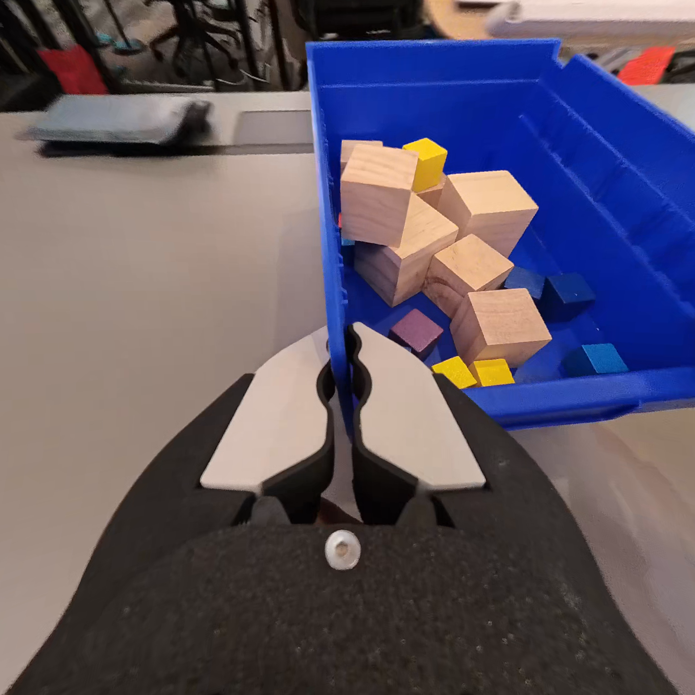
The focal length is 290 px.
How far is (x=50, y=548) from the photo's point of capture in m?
0.176

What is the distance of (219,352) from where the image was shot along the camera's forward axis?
24.1cm

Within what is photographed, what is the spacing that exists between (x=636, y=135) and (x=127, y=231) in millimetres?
439

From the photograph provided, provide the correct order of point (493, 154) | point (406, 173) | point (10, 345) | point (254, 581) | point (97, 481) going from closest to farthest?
point (254, 581) → point (406, 173) → point (97, 481) → point (10, 345) → point (493, 154)

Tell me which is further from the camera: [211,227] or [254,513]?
[211,227]

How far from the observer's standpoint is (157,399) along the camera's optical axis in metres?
0.221

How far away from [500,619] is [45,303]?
0.378 metres

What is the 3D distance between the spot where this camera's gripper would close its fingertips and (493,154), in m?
0.290

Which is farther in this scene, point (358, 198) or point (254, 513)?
point (358, 198)

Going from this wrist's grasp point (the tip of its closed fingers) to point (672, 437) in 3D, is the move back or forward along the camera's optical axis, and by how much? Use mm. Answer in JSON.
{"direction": "forward", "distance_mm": 64}

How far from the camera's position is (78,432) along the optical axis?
20.9 centimetres

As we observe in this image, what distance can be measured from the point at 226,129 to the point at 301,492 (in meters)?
0.511

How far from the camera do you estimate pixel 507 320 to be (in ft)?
0.569

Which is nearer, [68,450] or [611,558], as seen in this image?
[611,558]

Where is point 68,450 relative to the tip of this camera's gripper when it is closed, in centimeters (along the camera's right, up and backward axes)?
(-19.3, -8.1, -6.0)

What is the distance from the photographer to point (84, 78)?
5.201 ft

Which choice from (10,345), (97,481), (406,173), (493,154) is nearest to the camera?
(406,173)

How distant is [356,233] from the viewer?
0.185m

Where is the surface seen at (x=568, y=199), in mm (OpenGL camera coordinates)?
(177, 118, -233)

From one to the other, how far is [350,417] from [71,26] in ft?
9.797

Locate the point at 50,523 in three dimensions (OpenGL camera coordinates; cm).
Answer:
(-18.5, -11.0, -18.2)

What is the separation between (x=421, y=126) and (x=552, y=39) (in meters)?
0.110

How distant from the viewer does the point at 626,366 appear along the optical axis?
197 mm

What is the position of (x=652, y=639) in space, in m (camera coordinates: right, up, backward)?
(0.163, -0.156, -0.156)

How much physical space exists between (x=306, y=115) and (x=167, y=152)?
20.3cm

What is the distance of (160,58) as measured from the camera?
218.7 cm

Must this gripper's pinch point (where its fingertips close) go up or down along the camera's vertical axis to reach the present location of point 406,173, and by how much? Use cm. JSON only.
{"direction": "up", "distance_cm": 8.7}
